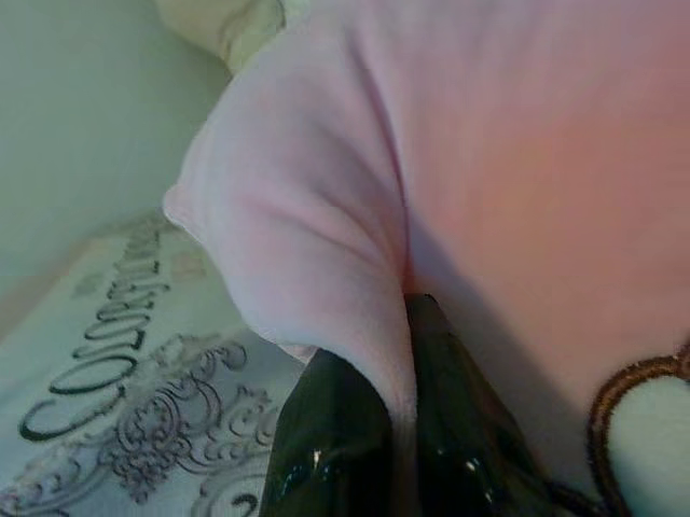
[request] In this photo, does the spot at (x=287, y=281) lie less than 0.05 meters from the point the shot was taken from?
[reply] no
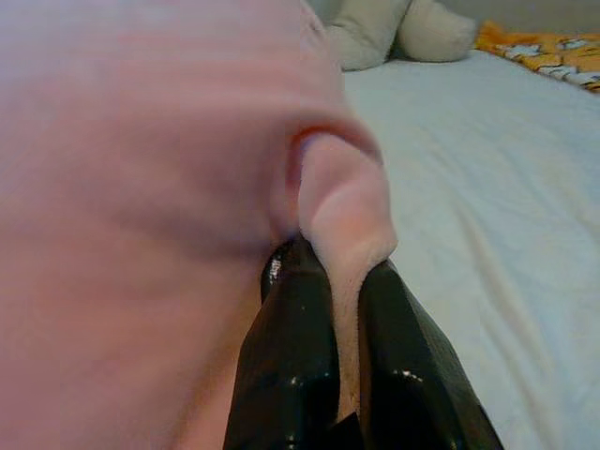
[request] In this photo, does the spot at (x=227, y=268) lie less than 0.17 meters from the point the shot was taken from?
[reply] yes
